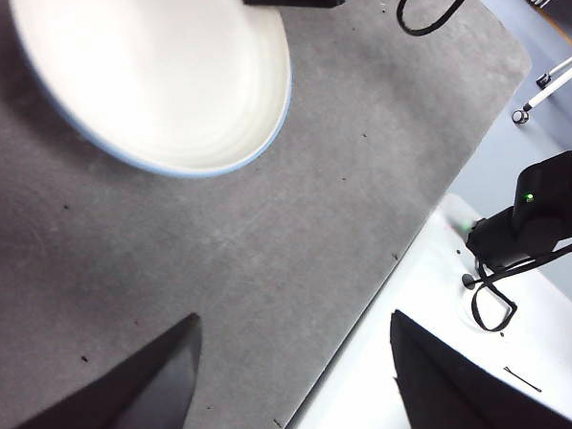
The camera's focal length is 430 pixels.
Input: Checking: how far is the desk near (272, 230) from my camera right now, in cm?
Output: Looks like 43.1 centimetres.
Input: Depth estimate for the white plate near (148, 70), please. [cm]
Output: Estimated at 32.6 centimetres.
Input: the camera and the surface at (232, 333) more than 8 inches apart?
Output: Yes.
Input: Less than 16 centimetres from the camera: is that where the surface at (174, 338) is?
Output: Yes.
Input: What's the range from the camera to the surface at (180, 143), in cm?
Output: It's 32.6 centimetres away.
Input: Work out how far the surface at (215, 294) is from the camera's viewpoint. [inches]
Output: It's roughly 14.9 inches from the lens.
